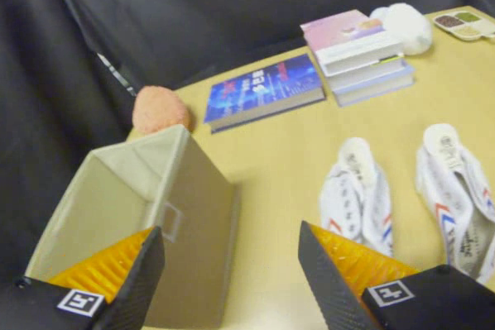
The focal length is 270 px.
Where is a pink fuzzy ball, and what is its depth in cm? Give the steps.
Pixel: (160, 108)
Endpoints: (132, 112), (188, 107)
Size in pixels = sqrt((188 - 132)^2 + (112 - 107)^2) = 56 px
Physical size ≈ 13.8 cm
Distance = focal length * physical size / size in pixels = 270 * 13.8 / 56 = 66.5 cm
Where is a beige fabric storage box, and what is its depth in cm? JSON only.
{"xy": [158, 217], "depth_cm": 23.5}
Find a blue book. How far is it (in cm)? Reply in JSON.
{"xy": [261, 90], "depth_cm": 57.9}
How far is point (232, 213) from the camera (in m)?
0.388
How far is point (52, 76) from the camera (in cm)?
72.9
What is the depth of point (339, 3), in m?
0.719
